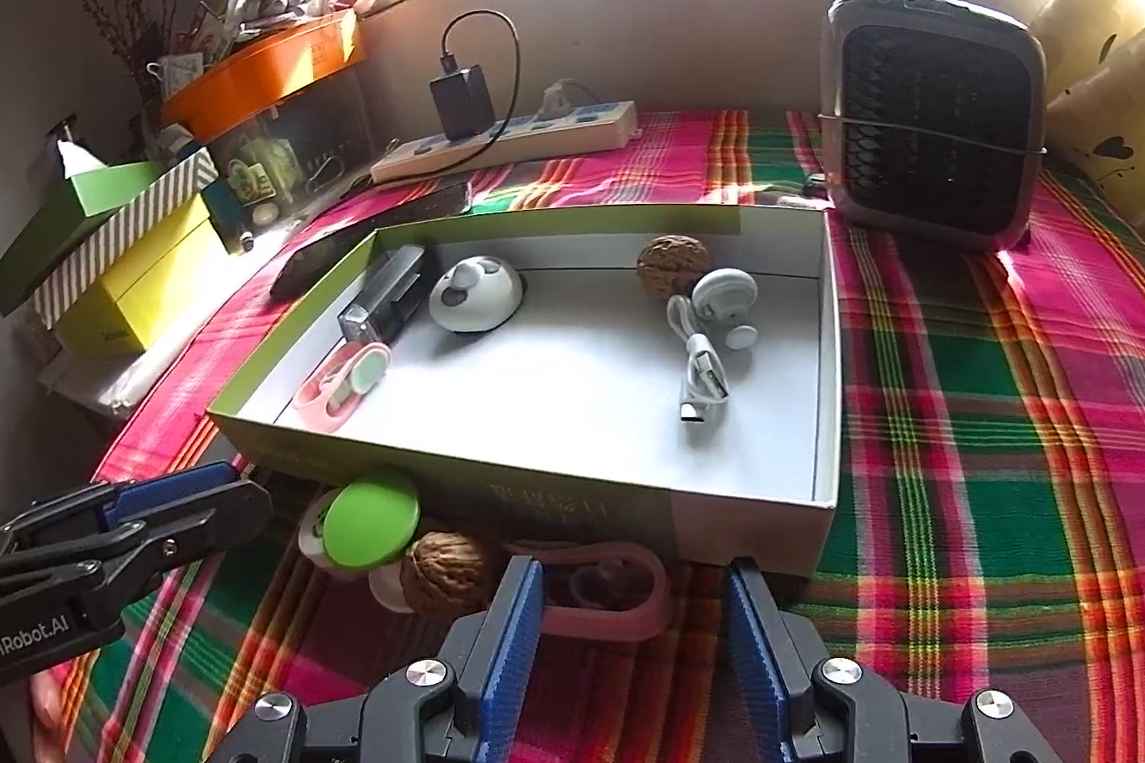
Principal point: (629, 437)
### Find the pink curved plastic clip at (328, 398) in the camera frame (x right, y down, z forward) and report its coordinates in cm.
-12.3, -1.6, 19.3

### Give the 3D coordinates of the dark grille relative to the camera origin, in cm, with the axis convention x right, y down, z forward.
12.5, -16.6, 17.7

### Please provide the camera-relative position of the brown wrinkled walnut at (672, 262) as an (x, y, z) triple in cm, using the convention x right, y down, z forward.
1.8, -6.9, 20.1

